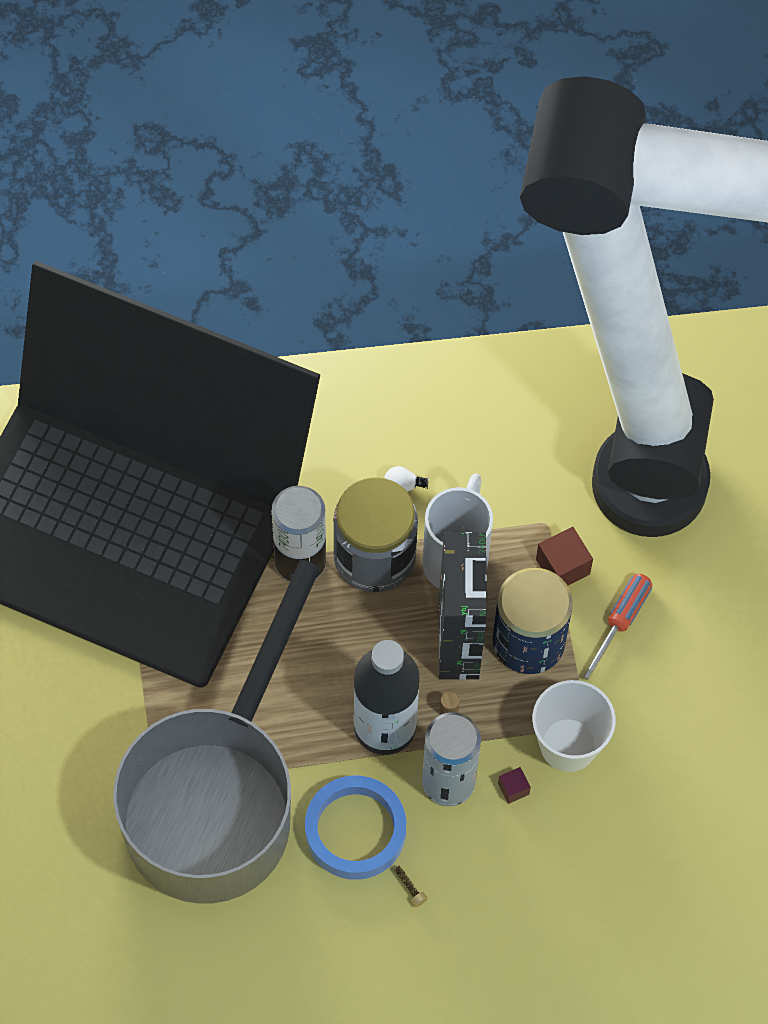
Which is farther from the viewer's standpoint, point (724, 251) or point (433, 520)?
point (724, 251)

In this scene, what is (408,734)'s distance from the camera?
2782 mm

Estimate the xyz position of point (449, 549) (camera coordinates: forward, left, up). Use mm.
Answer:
(2715, -63, -36)

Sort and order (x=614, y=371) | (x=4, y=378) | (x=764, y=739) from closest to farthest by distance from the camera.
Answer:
(x=614, y=371)
(x=764, y=739)
(x=4, y=378)

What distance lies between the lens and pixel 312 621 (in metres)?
2.867

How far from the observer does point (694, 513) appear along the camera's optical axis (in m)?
2.895

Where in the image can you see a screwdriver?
[623, 613]

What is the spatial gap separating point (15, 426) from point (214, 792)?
45.3 cm

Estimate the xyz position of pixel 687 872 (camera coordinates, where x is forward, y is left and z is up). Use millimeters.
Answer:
(2764, -298, -354)

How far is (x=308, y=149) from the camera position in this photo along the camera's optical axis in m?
3.856

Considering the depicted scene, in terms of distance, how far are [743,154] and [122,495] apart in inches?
32.17

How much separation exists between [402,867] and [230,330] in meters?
1.163

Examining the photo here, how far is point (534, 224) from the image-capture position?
12.506ft

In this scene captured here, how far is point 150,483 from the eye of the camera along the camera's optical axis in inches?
114.73

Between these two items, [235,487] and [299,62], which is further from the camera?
[299,62]

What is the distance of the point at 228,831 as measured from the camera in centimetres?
277.0

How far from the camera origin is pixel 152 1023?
2697mm

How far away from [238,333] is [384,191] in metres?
0.293
